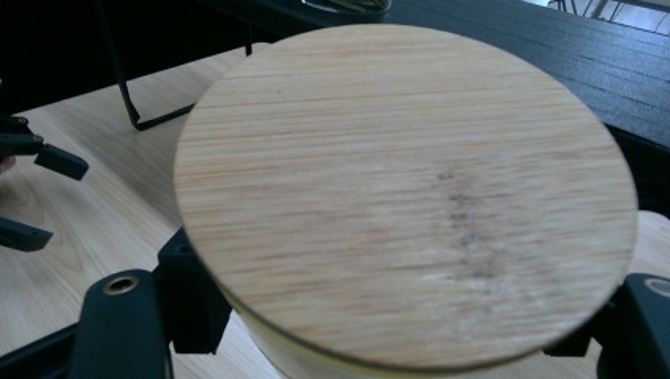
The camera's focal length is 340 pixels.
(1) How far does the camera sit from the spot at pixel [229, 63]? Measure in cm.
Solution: 62.5 cm
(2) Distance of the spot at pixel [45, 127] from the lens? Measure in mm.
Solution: 439 mm
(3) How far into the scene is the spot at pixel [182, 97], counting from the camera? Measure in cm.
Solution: 52.6 cm
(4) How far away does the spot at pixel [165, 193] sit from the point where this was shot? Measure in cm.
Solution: 37.8 cm
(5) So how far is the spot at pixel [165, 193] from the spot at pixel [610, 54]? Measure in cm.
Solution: 40.1 cm
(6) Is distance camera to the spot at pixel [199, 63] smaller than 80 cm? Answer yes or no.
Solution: yes
